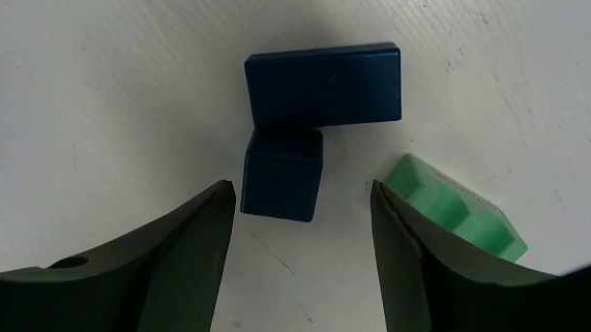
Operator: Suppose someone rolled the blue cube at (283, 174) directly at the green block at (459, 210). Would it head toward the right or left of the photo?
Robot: right
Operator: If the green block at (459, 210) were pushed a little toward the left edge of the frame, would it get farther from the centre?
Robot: no
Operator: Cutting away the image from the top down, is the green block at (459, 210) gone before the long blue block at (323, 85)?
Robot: no
